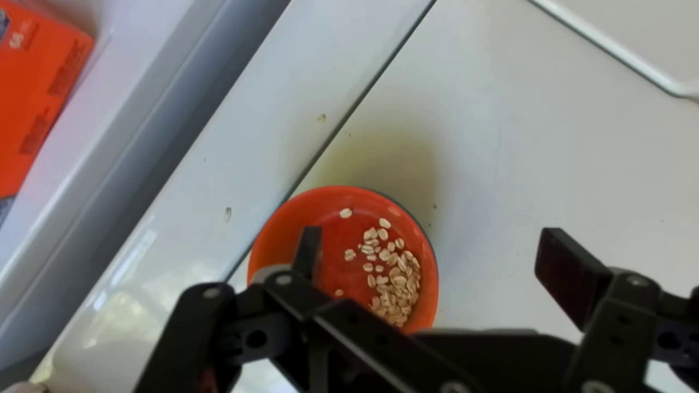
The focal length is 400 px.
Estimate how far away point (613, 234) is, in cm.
27.6
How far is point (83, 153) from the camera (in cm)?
32.5
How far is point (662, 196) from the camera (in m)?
0.272
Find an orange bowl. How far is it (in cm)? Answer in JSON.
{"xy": [333, 239], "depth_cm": 28.6}
